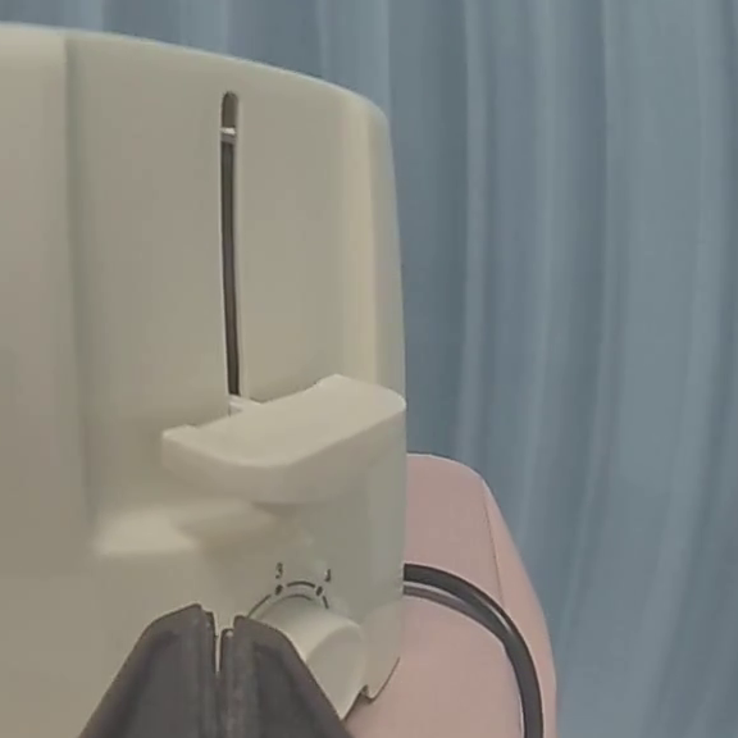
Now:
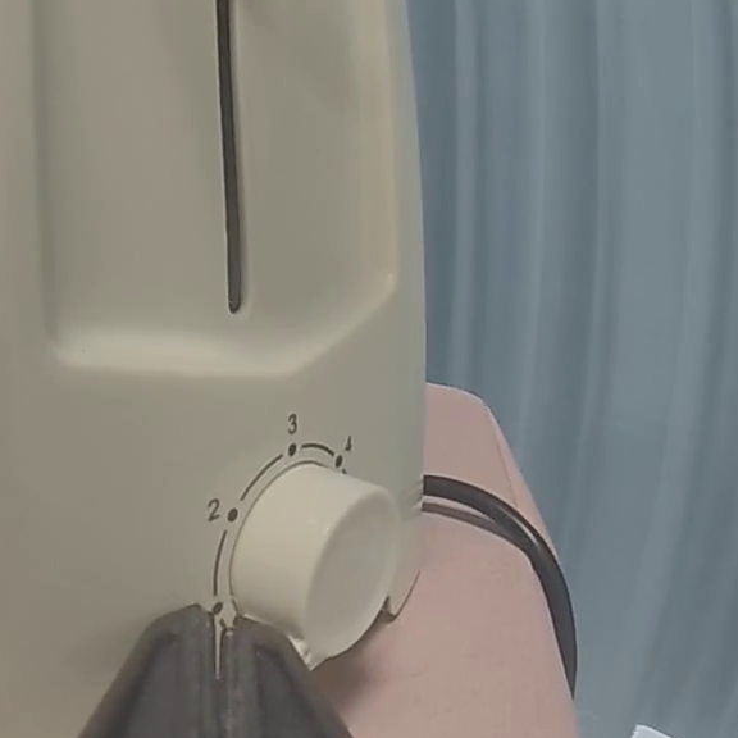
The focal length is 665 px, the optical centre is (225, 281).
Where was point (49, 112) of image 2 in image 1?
[102, 361]
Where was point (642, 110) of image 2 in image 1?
[649, 163]
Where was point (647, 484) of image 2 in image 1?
[653, 528]
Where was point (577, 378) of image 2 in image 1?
[584, 424]
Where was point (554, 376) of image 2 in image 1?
[561, 422]
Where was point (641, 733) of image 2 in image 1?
out of view
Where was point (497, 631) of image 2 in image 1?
[466, 712]
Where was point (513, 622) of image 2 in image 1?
[481, 704]
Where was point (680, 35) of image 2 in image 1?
[688, 88]
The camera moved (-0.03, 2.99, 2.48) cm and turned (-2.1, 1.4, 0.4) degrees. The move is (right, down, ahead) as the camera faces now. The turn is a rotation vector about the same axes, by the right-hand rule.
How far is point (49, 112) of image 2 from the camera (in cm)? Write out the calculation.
In image 1: (102, 361)
Lens distortion: small
Corrected for the turn = (102, 361) rotated by (2.1, -1.4, -0.4) degrees = (86, 338)
Disparity in y = 338 - 112 = 226 px
Pixels from centre = 338 - 281 = 57 px
Depth = (focal length * move down - pixels from centre * move ahead) / disparity = (665 * 2.99 - 57 * 2.48) / 226 = (1988.35 - 141.36) / 226 = 1846.99 / 226 = 8.2 cm
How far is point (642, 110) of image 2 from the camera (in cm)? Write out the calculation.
In image 1: (649, 163)
Lens distortion: too large to triangulate
Depth ≈ 71.2 cm
